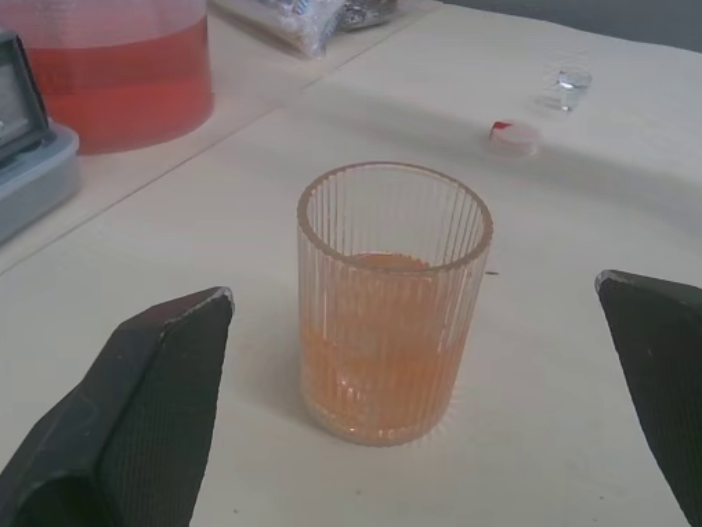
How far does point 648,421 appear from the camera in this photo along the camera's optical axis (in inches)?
3.30

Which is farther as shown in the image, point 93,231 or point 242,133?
point 242,133

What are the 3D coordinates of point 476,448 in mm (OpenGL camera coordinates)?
(52, -76, -225)

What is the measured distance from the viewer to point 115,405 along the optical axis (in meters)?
0.063

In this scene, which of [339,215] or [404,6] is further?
[404,6]

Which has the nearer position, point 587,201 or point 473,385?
point 473,385

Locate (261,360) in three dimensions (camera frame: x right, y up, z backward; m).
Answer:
(-0.041, -0.044, -0.256)

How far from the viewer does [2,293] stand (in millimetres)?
287

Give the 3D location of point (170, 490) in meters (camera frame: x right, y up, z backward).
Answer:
(-0.024, -0.030, -0.073)

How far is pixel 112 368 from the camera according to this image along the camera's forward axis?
69mm

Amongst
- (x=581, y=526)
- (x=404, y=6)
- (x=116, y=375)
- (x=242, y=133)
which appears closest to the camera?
(x=116, y=375)

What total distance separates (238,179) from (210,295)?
297 mm

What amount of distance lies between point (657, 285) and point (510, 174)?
0.321 m

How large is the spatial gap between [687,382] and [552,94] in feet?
1.594

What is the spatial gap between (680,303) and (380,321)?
0.386 feet

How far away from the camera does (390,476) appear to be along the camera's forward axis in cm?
21.6

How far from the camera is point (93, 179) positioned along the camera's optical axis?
0.369m

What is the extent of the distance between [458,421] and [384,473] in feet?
0.134

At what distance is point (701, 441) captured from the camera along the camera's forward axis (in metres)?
0.071

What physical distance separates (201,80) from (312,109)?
9.5cm

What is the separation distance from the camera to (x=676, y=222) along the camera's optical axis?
34.9cm

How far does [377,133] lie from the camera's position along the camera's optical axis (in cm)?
43.3

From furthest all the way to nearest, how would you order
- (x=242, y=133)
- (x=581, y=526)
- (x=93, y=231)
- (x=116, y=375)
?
(x=242, y=133) > (x=93, y=231) > (x=581, y=526) > (x=116, y=375)
